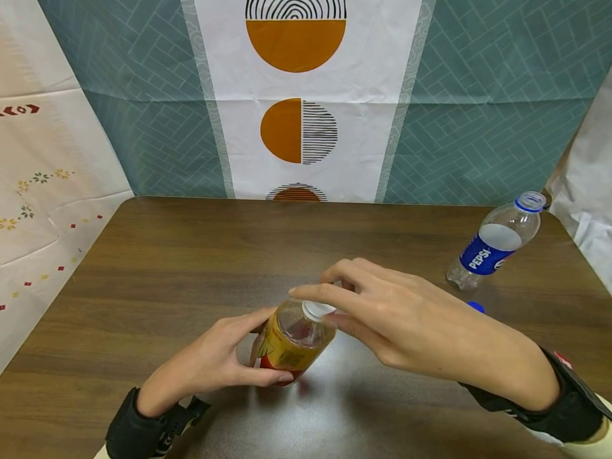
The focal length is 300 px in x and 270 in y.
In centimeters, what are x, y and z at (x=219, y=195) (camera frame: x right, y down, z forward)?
(-21.2, -9.2, 72.4)

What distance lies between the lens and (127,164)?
70.8 centimetres

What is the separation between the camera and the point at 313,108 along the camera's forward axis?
559 millimetres

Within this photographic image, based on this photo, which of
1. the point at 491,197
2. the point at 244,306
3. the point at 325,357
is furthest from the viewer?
the point at 491,197

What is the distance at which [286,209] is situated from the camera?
28.06 inches

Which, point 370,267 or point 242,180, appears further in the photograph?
point 242,180

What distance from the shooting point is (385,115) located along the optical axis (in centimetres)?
56.1

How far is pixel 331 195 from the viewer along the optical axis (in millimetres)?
709

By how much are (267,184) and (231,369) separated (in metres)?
0.47

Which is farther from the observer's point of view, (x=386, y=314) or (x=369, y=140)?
(x=369, y=140)

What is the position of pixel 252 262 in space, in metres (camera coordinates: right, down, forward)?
(-0.109, 0.074, 0.602)

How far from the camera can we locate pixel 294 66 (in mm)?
504

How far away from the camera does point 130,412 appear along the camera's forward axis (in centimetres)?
29.6

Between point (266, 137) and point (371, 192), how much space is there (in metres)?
0.27

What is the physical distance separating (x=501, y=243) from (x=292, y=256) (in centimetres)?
35.4

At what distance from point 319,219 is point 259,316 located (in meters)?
0.38

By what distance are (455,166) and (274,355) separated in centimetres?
54.9

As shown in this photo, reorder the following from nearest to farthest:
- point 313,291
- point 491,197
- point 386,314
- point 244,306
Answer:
point 386,314 → point 313,291 → point 244,306 → point 491,197

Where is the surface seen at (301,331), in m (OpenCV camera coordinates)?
(-0.004, 0.110, 0.292)

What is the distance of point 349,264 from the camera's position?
0.26m

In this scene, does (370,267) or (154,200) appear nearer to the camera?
(370,267)

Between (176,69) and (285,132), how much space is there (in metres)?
0.22

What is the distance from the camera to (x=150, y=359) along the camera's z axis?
0.47m
